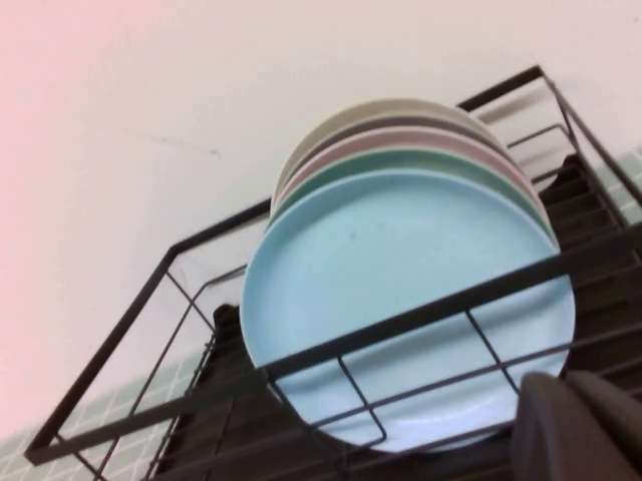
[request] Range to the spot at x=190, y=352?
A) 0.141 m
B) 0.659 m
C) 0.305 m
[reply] B
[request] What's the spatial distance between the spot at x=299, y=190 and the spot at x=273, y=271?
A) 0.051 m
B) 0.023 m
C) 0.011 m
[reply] A
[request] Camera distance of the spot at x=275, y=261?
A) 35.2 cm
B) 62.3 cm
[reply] A
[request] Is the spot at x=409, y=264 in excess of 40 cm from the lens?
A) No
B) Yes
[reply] A
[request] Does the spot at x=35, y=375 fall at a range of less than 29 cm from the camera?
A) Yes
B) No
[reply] B
